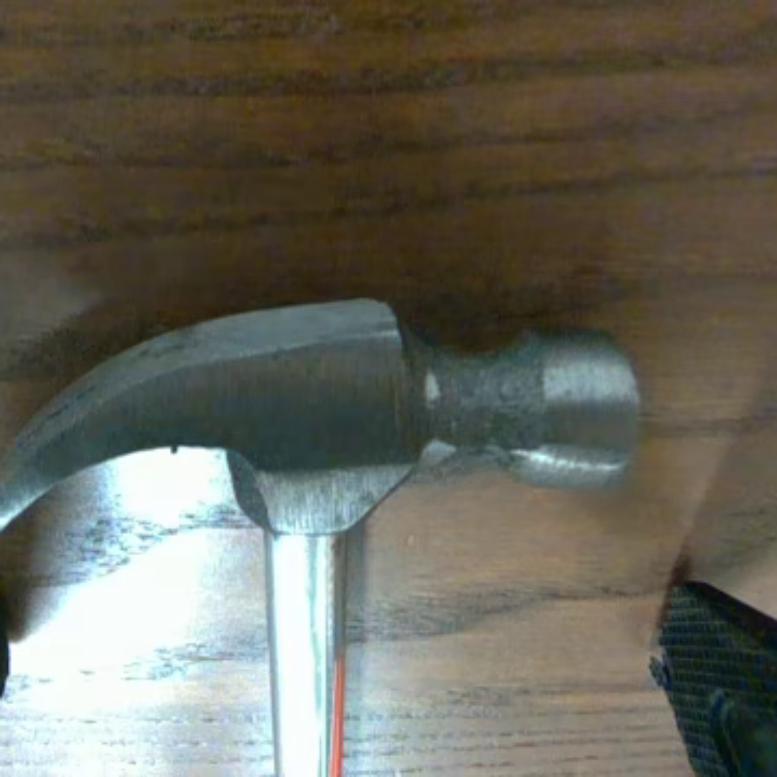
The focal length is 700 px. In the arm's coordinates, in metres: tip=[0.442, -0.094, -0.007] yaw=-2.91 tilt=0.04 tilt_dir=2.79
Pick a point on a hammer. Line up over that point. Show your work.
Hammer: at (333, 402)
Spot straight below the gripper: (317, 642)
Gap right in the picture ≈ 0.001 m
Gap up in the picture ≈ 0.043 m
Picture right, in the arm's axes = (cos(yaw), sin(yaw)) = (cos(-2.91), sin(-2.91)) = (-0.973, -0.230)
Picture up, in the arm's axes = (-sin(yaw), cos(yaw)) = (0.230, -0.973)
Move = gap right × picture right + gap up × picture up = 0.001 × (-0.973, -0.230) + 0.043 × (0.230, -0.973) = (0.009, -0.042) m
New position = tip + move = (0.442, -0.094) + (0.009, -0.042) = (0.451, -0.136) m
Distance to move = √(0.009² + (-0.042)²) = 0.043 m
Lined up before moving (within 0.02 m)? 0.043 ≥ 0.02, so no
